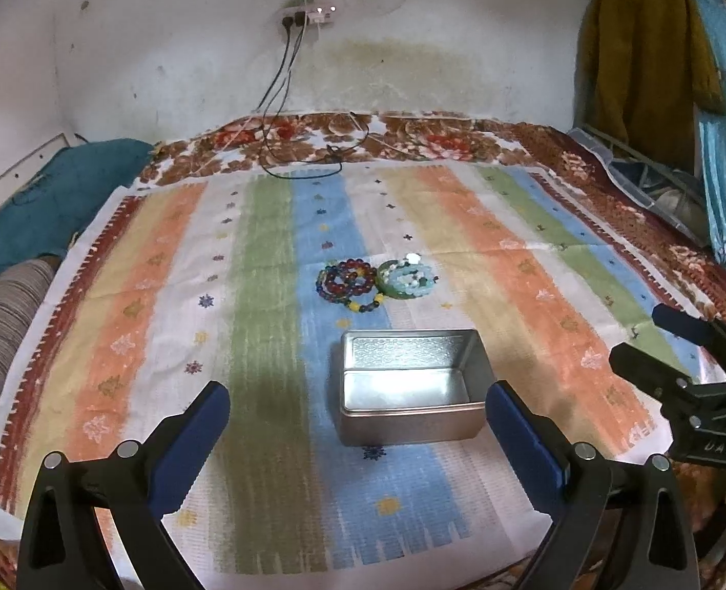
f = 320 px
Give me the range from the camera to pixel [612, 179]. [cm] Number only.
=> 89.5
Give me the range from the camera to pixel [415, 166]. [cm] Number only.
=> 80.8
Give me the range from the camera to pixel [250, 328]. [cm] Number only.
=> 38.4
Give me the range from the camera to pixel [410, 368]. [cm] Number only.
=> 34.9
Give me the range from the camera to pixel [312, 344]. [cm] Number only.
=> 37.4
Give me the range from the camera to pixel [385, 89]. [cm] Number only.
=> 93.4
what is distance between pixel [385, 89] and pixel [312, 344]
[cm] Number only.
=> 96.9
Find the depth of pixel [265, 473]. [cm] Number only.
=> 24.8
